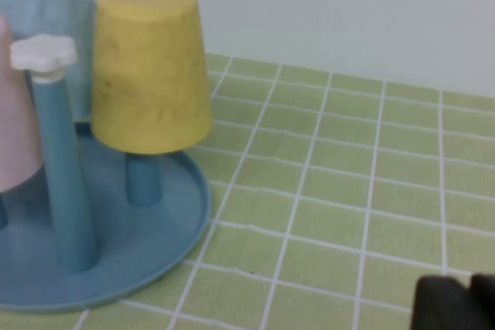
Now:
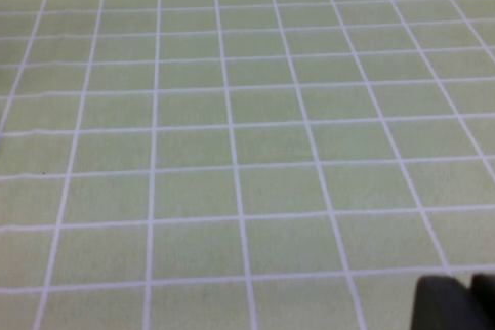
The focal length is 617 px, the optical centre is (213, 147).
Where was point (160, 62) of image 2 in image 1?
[376, 178]
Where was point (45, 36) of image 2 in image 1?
[268, 129]
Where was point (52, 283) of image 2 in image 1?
out of view
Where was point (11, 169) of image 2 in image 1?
[223, 260]
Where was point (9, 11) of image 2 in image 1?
[238, 98]
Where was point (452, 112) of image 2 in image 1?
out of view
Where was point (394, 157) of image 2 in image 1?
out of view
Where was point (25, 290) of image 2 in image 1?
out of view
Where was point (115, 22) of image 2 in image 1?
[335, 126]
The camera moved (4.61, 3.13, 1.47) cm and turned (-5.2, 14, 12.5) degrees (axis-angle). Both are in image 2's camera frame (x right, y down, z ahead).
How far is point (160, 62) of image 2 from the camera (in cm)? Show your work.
In image 1: (376, 178)
Lens distortion: small
With the camera's turn undone = (376, 178) rotated by (5.2, -14, -12.5) degrees = (219, 103)
Parallax in x = 219 − 160 = 59 px
Pixels from centre = 219 − 213 = 6 px
Depth = (focal length × move right − pixels from centre × move ahead) / parallax = (617 × 4.61 − 6 × 1.47) / 59 = (2844.37 − 8.82) / 59 = 2835.55 / 59 = 48.1 cm
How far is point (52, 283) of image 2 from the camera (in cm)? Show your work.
In image 1: out of view, so can't triangulate
Depth ≈ 32.0 cm
